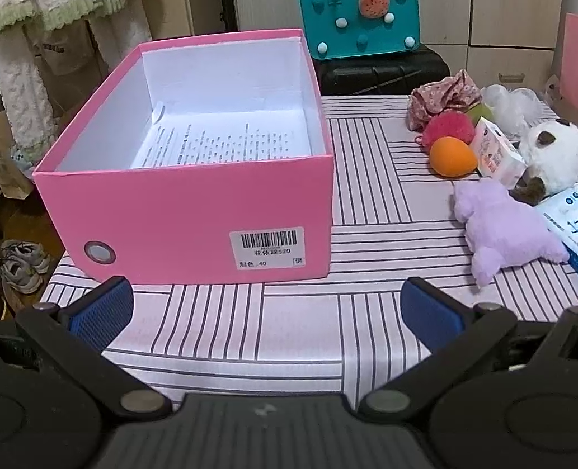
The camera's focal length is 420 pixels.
Depth reading at the spot at (241,50)? Measure in cm. Answer in a sentence. The spot at (241,50) has a depth from the camera of 46.6cm.
Depth reading at the spot at (363,254)? Measure in cm. Answer in a sentence. The spot at (363,254) has a depth from the camera of 33.8cm.
Depth reading at the pink box at (197,202)? Measure in cm. Answer in a sentence. The pink box at (197,202) has a depth from the camera of 26.2cm.
Depth reading at the striped tablecloth at (236,330)? Measure in cm. Answer in a sentence. The striped tablecloth at (236,330) has a depth from the camera of 28.9cm.
Depth reading at the spot at (277,285)? Measure in cm. Answer in a sentence. The spot at (277,285) has a depth from the camera of 31.9cm.
Depth reading at the spot at (57,238)? Measure in cm. Answer in a sentence. The spot at (57,238) has a depth from the camera of 132.4cm.
Depth estimate for the spot at (557,86), please. Measure in cm. Answer in a sentence. The distance between the lens and the spot at (557,86) is 109.4cm.
Measure the straight-line distance from the spot at (505,190) to the pink box at (197,202). Measure in cm. Answer in a sentence. The segment joining the spot at (505,190) and the pink box at (197,202) has a length of 26.5cm.
